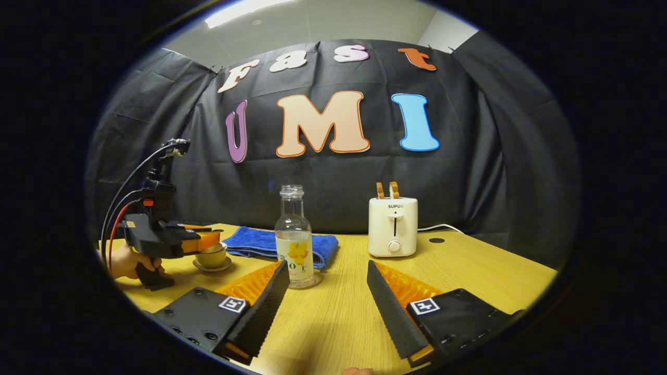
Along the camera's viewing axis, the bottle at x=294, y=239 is 0.235 m out.
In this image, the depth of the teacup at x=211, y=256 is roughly 0.234 m.
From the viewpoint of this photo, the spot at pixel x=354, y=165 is 0.578 m away.
